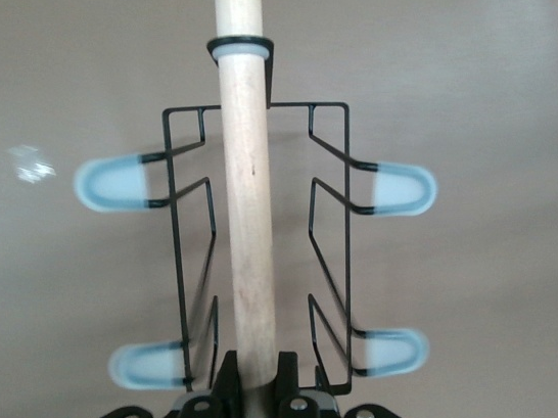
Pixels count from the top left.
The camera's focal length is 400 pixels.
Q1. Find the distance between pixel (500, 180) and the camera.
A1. 0.401 m

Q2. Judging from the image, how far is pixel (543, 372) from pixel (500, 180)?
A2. 0.222 m

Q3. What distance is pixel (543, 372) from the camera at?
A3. 0.424 m

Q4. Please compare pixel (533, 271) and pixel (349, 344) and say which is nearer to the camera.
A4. pixel (349, 344)

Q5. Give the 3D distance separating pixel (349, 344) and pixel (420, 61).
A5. 0.289 m

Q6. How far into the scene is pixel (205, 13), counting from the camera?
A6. 0.373 m

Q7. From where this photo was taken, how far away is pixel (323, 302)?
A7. 0.406 m

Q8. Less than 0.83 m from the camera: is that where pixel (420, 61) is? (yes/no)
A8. yes

